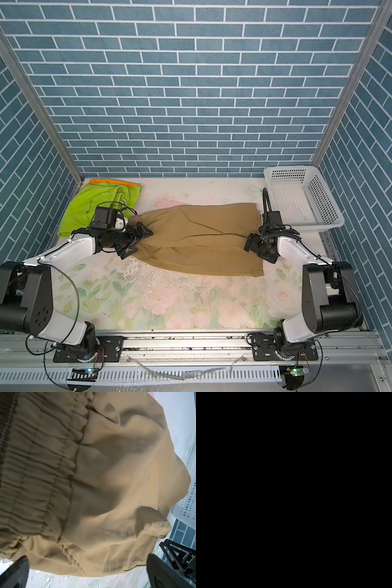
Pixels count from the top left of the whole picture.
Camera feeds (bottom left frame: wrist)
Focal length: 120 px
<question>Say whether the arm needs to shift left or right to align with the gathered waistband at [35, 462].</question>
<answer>Left, I think.</answer>
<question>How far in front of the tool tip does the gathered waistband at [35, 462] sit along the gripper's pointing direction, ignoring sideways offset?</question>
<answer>3.9 centimetres forward.</answer>
